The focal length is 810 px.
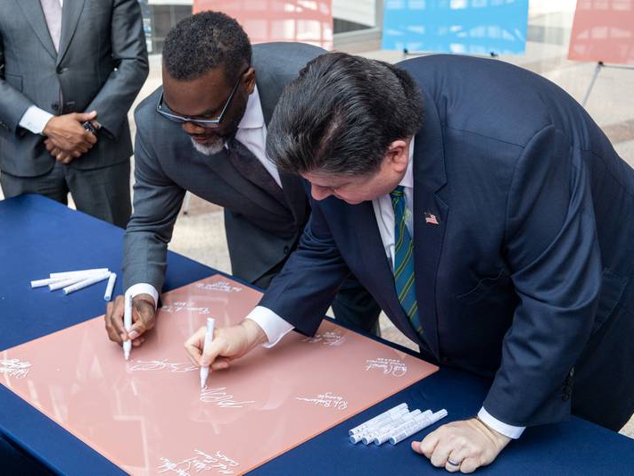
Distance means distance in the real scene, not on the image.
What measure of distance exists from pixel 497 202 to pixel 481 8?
3.33 metres

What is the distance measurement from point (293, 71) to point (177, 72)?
1.25ft

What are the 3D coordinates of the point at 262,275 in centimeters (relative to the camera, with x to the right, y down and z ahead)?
(-17, 11, 245)

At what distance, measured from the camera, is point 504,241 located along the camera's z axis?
4.54 feet

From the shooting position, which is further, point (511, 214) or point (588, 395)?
point (588, 395)

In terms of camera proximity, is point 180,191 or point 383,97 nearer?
point 383,97

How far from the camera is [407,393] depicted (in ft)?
5.23

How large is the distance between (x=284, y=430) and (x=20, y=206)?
5.35 ft

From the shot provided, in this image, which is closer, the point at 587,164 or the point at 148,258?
the point at 587,164

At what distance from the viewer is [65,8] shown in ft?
9.55

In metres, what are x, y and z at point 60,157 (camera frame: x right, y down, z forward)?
(-0.94, -0.29, 2.95)

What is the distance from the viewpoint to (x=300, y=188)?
86.6 inches

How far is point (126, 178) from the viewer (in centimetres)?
321

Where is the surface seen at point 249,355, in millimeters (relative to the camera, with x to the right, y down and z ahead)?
(-149, 258, 1769)

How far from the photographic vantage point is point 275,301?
1.78 meters

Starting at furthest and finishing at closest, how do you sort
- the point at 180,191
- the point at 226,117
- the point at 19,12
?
1. the point at 19,12
2. the point at 180,191
3. the point at 226,117

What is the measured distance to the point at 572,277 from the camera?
130 centimetres

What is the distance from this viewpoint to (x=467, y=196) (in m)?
1.38

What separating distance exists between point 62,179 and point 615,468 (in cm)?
234

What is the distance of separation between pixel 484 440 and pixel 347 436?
9.7 inches

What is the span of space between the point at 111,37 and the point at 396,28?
2150 mm

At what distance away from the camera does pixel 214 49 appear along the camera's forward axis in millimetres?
1846

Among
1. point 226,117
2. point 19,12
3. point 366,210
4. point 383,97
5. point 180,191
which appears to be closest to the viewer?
point 383,97
